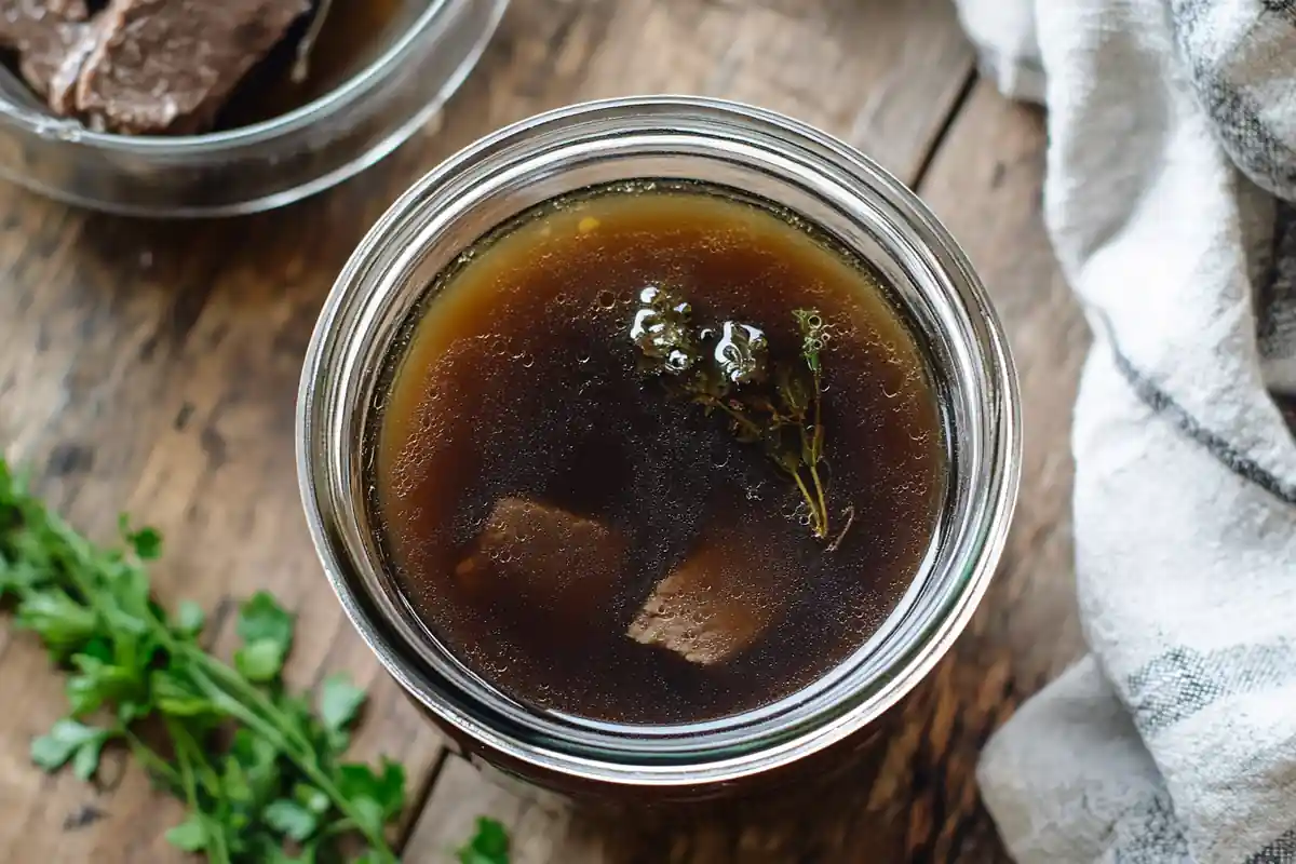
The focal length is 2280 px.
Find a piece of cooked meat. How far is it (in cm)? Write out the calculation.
Location: (543, 559)
Opposite edges: (474, 550), (620, 571)
Span in pixels = √((620 - 474)² + (571 - 550)²) = 148 px
Real span ≈ 2.1 cm
Distance = focal length · real span / span in pixels = 2280 · 2.1 / 148 = 32.4 cm
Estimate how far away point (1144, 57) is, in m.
0.366
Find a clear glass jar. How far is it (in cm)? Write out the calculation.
Location: (747, 170)
Opposite edges: (333, 289), (991, 569)
Span in pixels = √((991 - 333)² + (569 - 289)²) = 715 px
Real span ≈ 10.2 cm
Distance = focal length · real span / span in pixels = 2280 · 10.2 / 715 = 32.5 cm
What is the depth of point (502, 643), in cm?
32.3
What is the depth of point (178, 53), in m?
0.381
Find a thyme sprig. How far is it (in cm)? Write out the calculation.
Location: (746, 388)
Opposite edges: (643, 292), (853, 514)
Span in pixels = √((853 - 643)² + (514 - 292)²) = 306 px
Real span ≈ 4.4 cm
Distance = focal length · real span / span in pixels = 2280 · 4.4 / 306 = 32.8 cm
